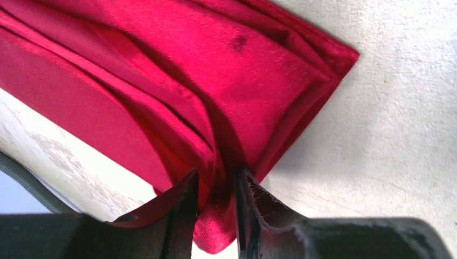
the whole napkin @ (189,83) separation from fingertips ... 6.0 centimetres
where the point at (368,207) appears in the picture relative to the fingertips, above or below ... below
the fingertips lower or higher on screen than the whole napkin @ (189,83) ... lower
